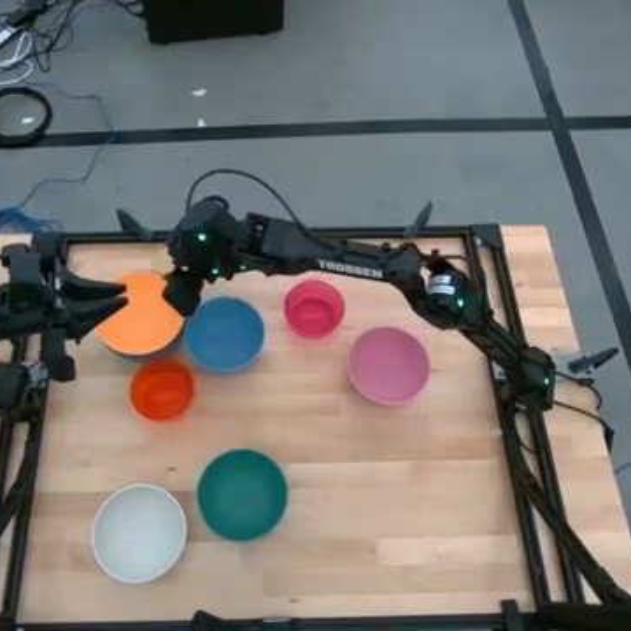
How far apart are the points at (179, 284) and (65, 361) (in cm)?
29.2
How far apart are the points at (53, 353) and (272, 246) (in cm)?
33.3
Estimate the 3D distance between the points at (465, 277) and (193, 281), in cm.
41.5
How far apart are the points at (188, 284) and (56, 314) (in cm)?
27.3
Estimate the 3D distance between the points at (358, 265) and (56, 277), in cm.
39.5
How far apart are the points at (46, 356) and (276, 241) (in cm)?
34.9
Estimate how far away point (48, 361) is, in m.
0.606
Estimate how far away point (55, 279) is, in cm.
69.9
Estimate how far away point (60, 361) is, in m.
0.612
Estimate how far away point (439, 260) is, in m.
0.793
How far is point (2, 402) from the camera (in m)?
0.897
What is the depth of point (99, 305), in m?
0.668
